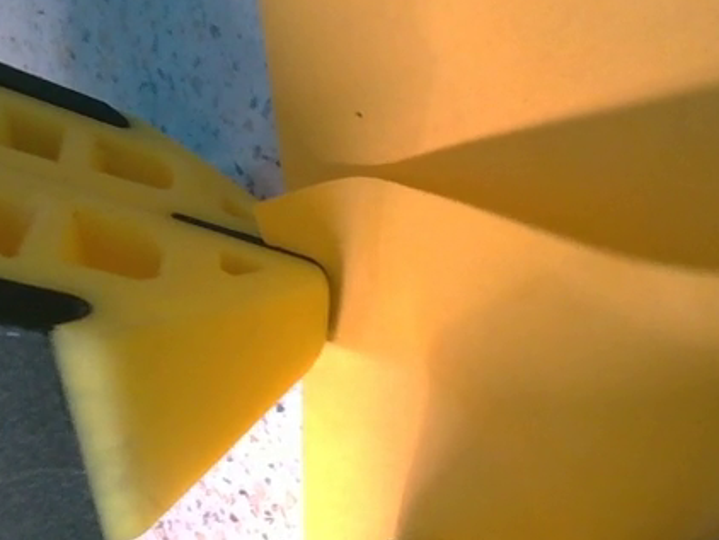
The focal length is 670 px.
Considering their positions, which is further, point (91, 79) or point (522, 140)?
point (91, 79)

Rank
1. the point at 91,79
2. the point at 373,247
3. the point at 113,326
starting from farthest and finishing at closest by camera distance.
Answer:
the point at 91,79
the point at 373,247
the point at 113,326

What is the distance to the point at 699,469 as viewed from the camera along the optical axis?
0.059 meters

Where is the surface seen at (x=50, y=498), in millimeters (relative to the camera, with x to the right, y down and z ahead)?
(-33, 24, 70)

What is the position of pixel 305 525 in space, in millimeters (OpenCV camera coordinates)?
(-9, 44, 111)

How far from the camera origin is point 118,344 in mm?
62

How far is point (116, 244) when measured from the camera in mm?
78

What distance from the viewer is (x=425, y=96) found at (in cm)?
7.7

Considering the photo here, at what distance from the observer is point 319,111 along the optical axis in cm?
9.1

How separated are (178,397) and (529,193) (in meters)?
0.043

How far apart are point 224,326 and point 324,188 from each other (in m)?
0.024

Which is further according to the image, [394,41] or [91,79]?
[91,79]

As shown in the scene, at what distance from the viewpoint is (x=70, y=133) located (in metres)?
0.088

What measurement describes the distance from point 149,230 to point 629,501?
0.060 m

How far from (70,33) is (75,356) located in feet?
0.360

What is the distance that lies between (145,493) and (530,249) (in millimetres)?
50

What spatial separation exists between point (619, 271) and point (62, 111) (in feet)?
0.243

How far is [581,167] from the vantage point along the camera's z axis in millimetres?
65

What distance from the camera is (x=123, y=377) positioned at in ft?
0.209

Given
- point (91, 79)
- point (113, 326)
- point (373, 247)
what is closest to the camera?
point (113, 326)

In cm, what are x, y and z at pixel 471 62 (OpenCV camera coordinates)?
(1.2, -2.2, 7.2)

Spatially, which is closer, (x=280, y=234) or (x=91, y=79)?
(x=280, y=234)

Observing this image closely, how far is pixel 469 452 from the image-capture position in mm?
80
